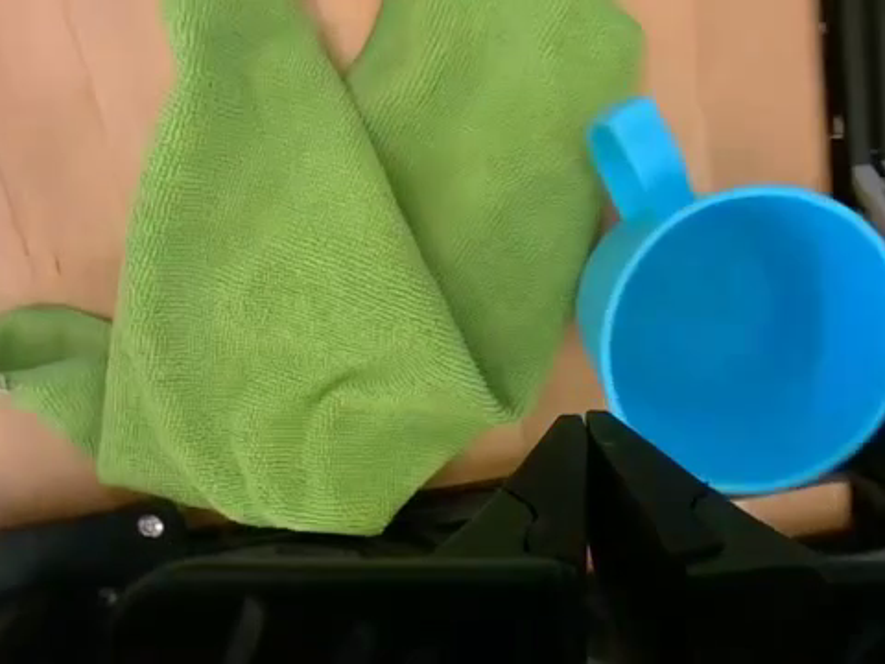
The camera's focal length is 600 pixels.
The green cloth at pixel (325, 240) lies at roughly 217 mm from the camera.
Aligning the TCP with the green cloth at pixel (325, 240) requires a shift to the left.
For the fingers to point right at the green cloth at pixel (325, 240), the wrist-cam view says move up.
